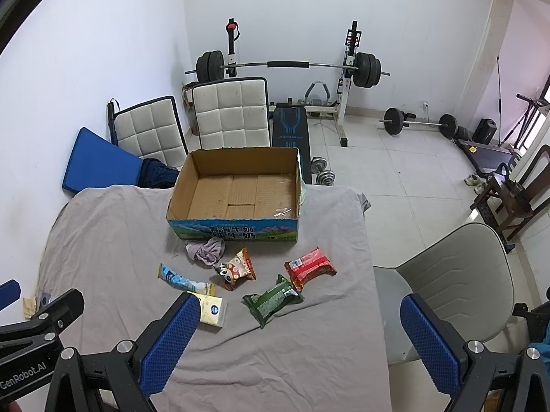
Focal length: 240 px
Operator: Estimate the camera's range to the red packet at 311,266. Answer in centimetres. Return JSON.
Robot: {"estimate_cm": 56.5}
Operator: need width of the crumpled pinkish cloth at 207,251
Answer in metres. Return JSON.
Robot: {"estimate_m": 0.062}
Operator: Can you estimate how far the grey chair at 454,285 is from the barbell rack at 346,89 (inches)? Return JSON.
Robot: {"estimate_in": 71.4}
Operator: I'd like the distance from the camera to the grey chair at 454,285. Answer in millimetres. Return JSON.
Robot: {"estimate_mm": 638}
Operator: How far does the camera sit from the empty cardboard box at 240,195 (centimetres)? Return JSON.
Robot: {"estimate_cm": 68.6}
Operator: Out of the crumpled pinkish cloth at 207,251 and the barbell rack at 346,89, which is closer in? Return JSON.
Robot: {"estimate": "crumpled pinkish cloth"}
